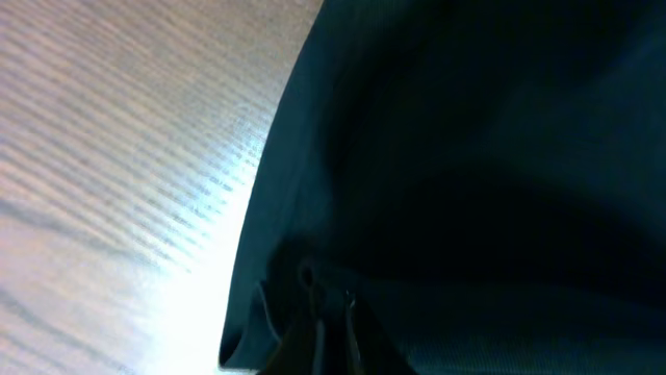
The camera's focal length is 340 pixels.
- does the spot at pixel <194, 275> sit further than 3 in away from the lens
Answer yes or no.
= yes
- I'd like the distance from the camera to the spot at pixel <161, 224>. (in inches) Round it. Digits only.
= 6
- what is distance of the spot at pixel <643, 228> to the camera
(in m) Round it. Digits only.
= 0.15
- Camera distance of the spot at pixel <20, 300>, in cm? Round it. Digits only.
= 17
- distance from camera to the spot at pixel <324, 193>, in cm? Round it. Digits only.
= 15
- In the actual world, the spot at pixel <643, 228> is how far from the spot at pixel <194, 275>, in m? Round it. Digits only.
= 0.21
